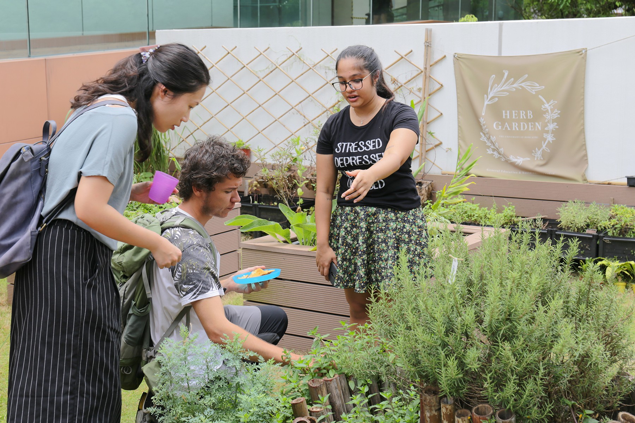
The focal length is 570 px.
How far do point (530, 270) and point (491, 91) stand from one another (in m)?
4.27

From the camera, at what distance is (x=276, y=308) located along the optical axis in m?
2.10

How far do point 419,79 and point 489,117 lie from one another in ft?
2.61

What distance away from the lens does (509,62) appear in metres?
5.03

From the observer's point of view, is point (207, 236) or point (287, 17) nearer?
point (207, 236)

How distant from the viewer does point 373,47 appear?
5.81 meters

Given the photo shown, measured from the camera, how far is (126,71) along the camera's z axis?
143 centimetres

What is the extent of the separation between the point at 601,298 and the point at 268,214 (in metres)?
4.09

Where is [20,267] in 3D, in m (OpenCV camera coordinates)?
(-0.69, 0.13, 1.32)

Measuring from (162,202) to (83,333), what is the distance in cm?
56

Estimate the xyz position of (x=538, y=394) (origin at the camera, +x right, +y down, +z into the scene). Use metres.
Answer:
(0.40, 0.33, 1.03)

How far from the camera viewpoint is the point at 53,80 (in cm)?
582

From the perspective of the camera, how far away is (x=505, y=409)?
106 cm

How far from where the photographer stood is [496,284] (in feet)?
3.58

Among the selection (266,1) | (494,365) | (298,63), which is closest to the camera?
(494,365)

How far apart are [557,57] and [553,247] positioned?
401 cm

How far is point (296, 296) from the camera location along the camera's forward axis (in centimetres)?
285

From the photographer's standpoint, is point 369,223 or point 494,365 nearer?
point 494,365

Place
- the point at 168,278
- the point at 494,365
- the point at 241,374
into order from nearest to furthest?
1. the point at 494,365
2. the point at 241,374
3. the point at 168,278

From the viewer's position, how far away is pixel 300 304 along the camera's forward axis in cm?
284

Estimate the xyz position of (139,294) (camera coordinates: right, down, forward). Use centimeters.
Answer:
(-52, 24, 166)

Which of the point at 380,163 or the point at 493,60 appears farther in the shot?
the point at 493,60

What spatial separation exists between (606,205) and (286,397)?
164 inches
